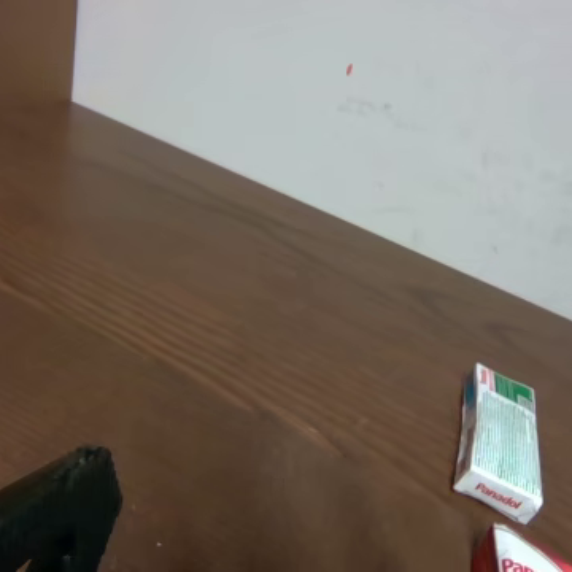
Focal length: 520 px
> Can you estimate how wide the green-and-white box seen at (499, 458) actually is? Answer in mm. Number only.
52
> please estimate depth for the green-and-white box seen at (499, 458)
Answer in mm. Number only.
324
